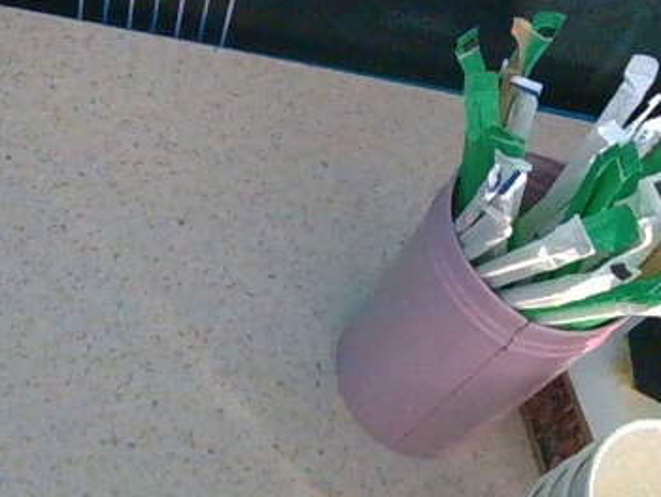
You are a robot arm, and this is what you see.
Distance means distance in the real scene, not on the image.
the spot at pixel 4,446 to the spot at pixel 25,256 straight line - 11.3 cm
nearest pick (the spot at pixel 603,180, the spot at pixel 4,446) - The spot at pixel 603,180
the spot at pixel 201,299 distance to camera - 44.3 cm
the spot at pixel 25,256 depth value - 42.4 cm
the spot at pixel 616,469 camera distance - 30.4 cm
the spot at pixel 473,324 depth from viewpoint - 32.2 cm
the spot at pixel 499,135 z distance from camera - 27.9 cm
